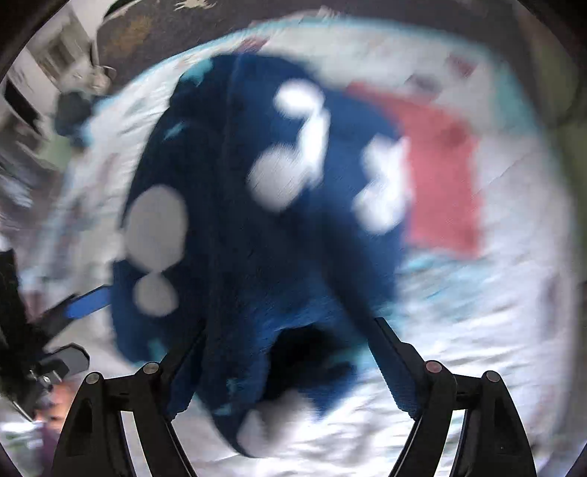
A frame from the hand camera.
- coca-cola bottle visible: No.
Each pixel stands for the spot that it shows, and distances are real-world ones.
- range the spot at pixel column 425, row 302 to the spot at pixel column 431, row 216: 8.0 cm.
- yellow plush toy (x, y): Not in view.
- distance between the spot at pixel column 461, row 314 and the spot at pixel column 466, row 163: 15.6 cm.
